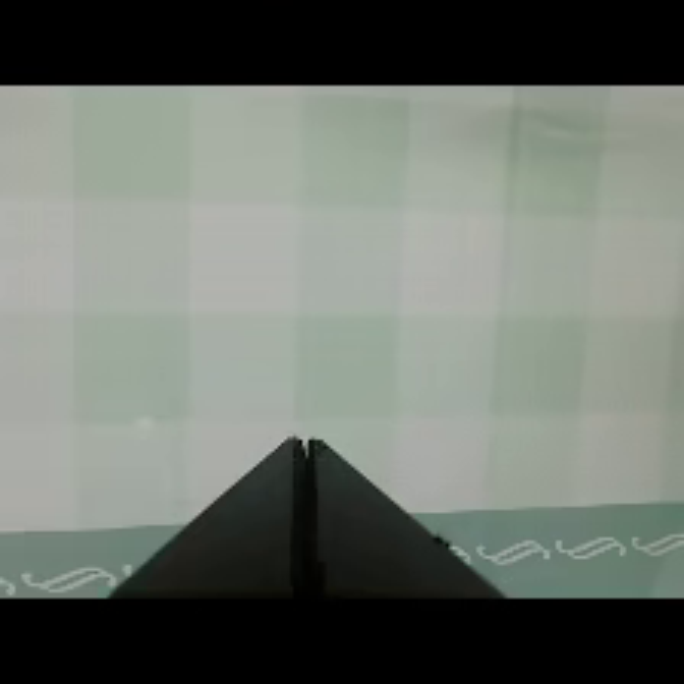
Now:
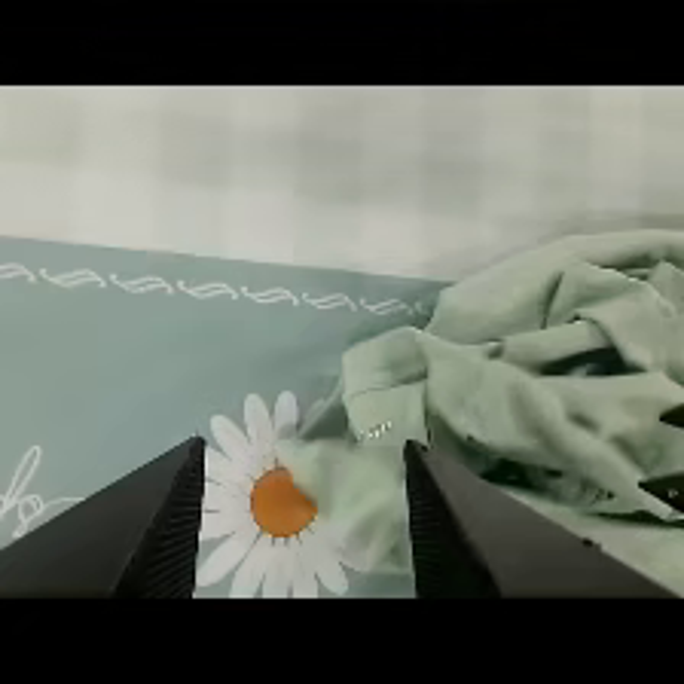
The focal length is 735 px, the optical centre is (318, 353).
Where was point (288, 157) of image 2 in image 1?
[287, 359]
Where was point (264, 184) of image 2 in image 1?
[250, 407]
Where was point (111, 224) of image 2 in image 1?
[25, 498]
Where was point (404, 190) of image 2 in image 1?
[465, 385]
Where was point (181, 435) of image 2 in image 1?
out of view
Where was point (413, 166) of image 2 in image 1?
[480, 346]
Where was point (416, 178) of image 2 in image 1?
[484, 364]
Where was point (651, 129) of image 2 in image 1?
out of view
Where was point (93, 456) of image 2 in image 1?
out of view
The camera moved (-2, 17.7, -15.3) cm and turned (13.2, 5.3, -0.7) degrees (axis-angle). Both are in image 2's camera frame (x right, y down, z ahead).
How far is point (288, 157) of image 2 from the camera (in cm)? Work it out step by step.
Match in image 1: (287, 359)
Lens distortion: small
Corrected for the turn = (287, 359) rotated by (-13.2, -5.3, 0.7) degrees = (215, 532)
Disparity in y = 532 - 157 = 375 px
Pixels from centre = 532 - 353 = 179 px
Depth = (focal length * move down - pixels from centre * move ahead) / disparity = (735 * 17.7 - 179 * (-15.3)) / 375 = (13009.5 - (-2738.7)) / 375 = 15748.2 / 375 = 42.0 cm
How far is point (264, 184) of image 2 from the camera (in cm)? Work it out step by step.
Match in image 1: (250, 407)
Lens distortion: small
Corrected for the turn = (250, 407) rotated by (-13.2, -5.3, 0.7) degrees = (174, 584)
Disparity in y = 584 - 184 = 400 px
Pixels from centre = 584 - 353 = 231 px
Depth = (focal length * move down - pixels from centre * move ahead) / disparity = (735 * 17.7 - 231 * (-15.3)) / 400 = (13009.5 - (-3534.3)) / 400 = 16543.8 / 400 = 41.4 cm
